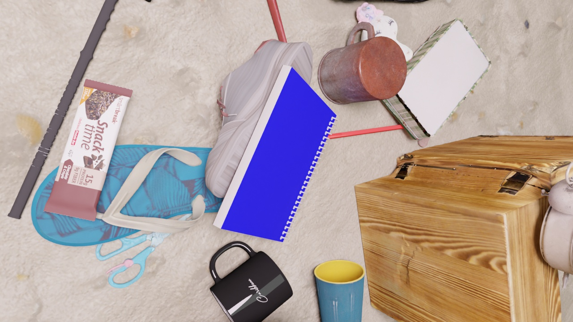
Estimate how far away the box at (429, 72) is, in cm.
70.8
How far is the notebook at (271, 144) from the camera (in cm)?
55.9
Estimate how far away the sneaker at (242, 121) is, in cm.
54.4
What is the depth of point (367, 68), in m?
0.564
